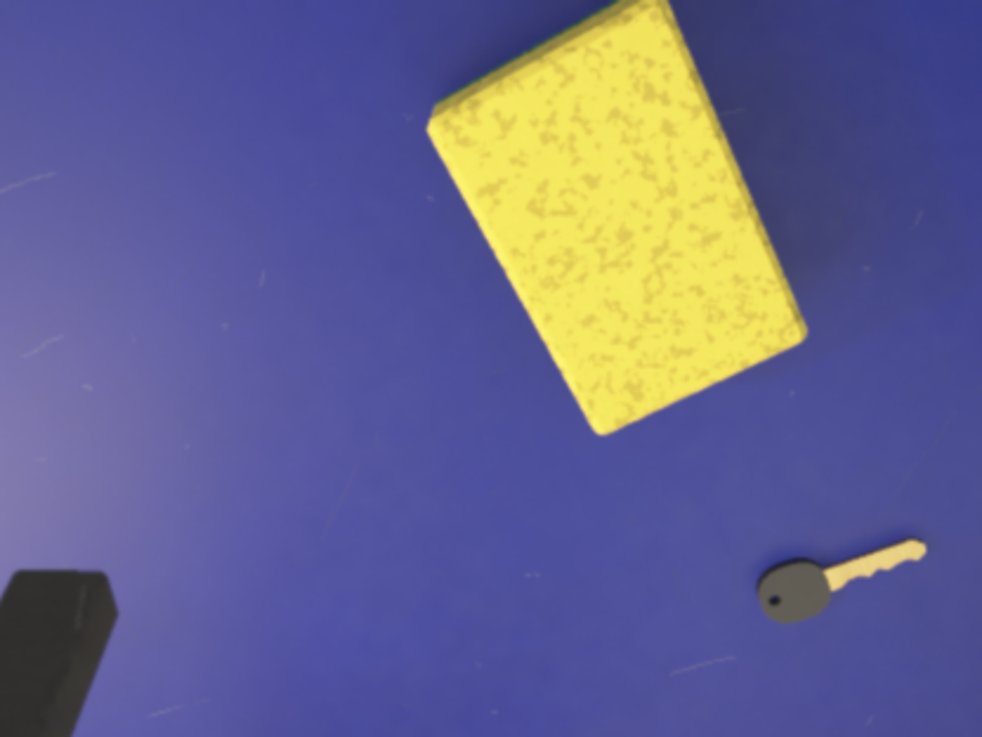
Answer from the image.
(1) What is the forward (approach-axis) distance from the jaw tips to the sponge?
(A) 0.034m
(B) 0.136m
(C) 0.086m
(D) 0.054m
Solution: (B) 0.136m
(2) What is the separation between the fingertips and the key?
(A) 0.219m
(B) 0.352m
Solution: (A) 0.219m
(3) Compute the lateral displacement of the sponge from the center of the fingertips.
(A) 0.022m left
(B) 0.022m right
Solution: (B) 0.022m right
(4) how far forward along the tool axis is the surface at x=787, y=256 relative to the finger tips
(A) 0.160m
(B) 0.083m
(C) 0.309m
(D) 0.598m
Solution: (A) 0.160m
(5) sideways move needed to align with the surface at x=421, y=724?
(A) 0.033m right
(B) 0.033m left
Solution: (B) 0.033m left
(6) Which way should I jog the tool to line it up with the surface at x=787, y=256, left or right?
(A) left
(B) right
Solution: (B) right
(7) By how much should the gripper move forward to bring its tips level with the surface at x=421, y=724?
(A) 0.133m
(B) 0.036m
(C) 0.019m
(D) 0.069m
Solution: (A) 0.133m
